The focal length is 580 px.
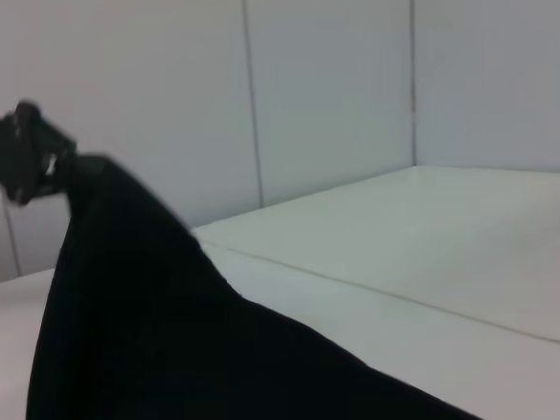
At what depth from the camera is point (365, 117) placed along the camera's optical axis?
3.716ft

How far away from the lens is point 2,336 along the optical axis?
55.4 cm

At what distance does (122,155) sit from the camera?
84.5cm

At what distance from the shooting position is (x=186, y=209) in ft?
3.023

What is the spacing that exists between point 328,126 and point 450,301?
23.77 inches

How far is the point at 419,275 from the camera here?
1.981 ft

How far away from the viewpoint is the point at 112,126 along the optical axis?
83.0cm

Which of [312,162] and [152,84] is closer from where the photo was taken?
[152,84]

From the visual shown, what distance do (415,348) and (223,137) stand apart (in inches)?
22.83

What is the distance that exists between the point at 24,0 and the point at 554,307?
2.288 feet

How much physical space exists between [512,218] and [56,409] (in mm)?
613

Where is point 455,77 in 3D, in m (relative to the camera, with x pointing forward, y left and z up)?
(1.120, -0.340, 0.256)

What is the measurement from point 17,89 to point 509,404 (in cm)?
67.2

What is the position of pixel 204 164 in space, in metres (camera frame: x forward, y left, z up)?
(0.930, 0.121, 0.074)

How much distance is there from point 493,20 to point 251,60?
44.4cm

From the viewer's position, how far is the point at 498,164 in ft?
3.622

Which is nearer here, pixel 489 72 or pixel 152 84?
pixel 152 84

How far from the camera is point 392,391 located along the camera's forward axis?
0.379 m

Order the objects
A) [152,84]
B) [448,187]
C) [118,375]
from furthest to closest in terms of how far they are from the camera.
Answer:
[448,187] > [152,84] > [118,375]

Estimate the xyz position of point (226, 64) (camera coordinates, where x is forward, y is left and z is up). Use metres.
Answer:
(0.925, 0.085, 0.232)

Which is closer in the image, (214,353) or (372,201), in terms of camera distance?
(214,353)

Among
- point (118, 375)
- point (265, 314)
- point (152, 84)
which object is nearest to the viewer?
point (118, 375)

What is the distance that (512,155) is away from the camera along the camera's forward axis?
1075mm
